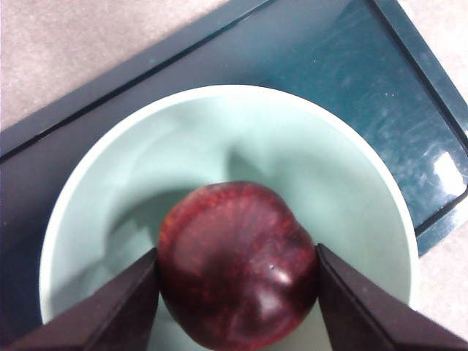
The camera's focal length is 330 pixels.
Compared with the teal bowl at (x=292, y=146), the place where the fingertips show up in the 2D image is lower.
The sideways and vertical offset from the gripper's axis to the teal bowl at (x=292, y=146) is 2.1 cm right and 3.5 cm up.
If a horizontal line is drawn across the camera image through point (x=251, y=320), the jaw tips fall above it.
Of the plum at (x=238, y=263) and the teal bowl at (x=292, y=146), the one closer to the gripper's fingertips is the plum.
